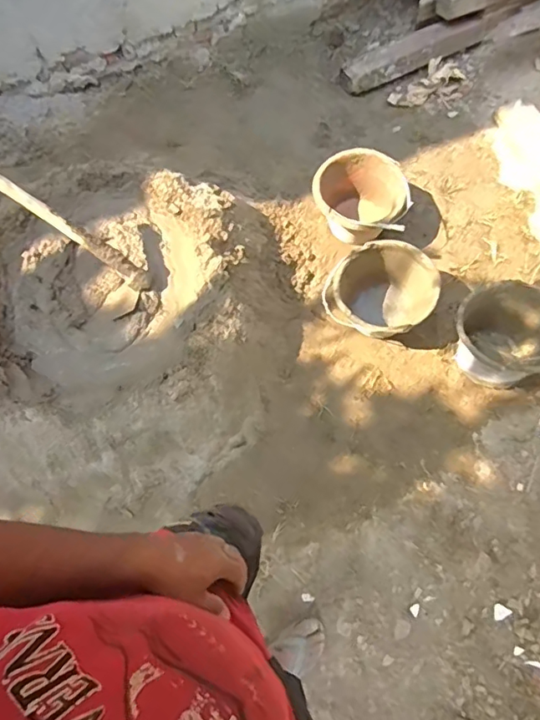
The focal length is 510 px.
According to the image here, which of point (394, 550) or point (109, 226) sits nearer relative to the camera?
point (394, 550)

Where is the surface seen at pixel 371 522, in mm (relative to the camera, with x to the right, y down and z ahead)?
(286, 457, 1440)

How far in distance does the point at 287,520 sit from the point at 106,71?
5.958ft

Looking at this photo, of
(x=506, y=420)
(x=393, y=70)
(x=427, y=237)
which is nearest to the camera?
(x=506, y=420)

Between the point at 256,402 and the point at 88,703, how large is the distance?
1255 mm

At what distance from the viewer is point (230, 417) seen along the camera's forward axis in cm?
146.2

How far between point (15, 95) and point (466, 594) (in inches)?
90.35

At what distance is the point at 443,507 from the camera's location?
145.7 centimetres

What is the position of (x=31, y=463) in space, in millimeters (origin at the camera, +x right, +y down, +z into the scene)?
(-679, 294, 1458)

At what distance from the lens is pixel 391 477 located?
148.7 centimetres

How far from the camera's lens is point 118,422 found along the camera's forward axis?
1346mm

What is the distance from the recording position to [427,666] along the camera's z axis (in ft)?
4.330

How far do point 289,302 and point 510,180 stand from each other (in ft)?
3.167

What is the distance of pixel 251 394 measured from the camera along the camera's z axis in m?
1.495

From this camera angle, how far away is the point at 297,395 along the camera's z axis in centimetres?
155.8

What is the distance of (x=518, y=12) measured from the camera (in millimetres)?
1928

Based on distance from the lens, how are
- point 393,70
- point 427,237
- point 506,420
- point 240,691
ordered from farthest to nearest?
point 393,70, point 427,237, point 506,420, point 240,691

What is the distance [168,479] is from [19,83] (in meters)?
1.592

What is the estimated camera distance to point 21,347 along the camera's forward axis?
5.102ft

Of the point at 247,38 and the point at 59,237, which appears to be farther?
the point at 247,38

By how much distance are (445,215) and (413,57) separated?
70.7 cm

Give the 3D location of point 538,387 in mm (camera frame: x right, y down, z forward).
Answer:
(847, 86, 1614)
